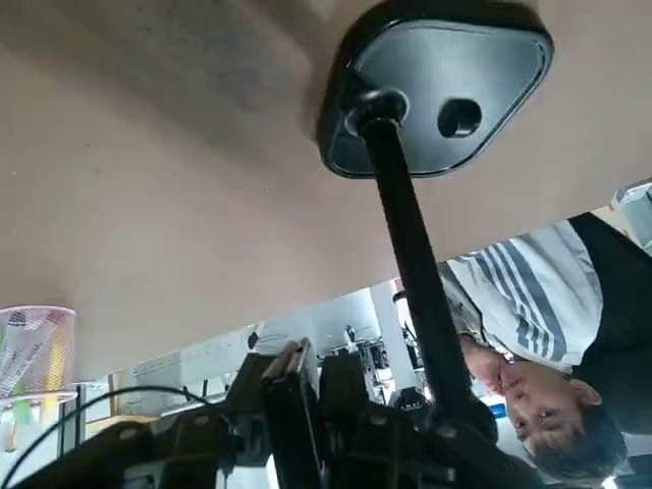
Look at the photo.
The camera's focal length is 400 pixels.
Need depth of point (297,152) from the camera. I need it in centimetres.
28 cm.
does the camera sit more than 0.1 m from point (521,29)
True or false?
True.
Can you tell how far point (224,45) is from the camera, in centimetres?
19 cm.
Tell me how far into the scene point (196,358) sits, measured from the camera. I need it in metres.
2.91 m.
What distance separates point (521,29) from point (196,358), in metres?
3.07 m.
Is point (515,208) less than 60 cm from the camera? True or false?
True.
